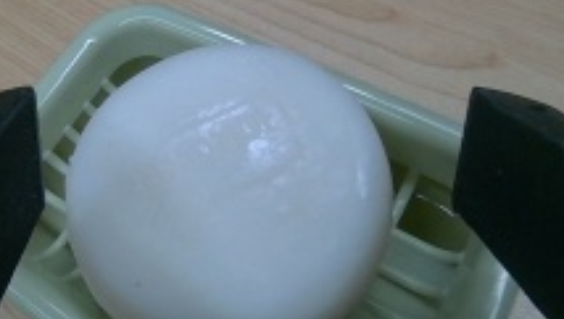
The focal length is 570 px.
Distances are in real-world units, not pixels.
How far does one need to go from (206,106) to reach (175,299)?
0.123 ft

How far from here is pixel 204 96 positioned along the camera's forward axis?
11.6 cm

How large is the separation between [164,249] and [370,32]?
0.366 ft

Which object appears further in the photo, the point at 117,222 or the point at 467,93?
the point at 467,93

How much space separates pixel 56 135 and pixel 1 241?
78mm

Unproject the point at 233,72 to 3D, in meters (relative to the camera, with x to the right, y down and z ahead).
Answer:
(-0.010, -0.018, 0.118)

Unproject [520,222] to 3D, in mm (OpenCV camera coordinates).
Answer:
(33, 9, 88)

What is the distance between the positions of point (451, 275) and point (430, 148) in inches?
1.09

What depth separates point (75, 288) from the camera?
12.6cm

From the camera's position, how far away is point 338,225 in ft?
0.346

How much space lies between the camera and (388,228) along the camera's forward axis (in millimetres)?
112

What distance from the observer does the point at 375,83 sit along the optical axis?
17.8 cm

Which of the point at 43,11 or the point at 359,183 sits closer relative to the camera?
the point at 359,183

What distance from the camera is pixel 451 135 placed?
0.133 metres

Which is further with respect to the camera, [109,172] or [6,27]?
[6,27]

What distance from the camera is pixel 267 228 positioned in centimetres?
10.5

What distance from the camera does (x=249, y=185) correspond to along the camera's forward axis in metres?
0.108

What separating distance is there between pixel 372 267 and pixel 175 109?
48 mm

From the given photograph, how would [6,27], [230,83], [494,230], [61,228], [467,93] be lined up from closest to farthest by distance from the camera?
[494,230], [230,83], [61,228], [467,93], [6,27]

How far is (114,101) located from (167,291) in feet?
0.136

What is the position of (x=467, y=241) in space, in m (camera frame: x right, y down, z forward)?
(0.040, 0.017, 0.135)

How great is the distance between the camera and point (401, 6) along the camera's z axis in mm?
190

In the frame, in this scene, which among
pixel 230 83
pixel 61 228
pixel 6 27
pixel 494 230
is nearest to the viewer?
pixel 494 230
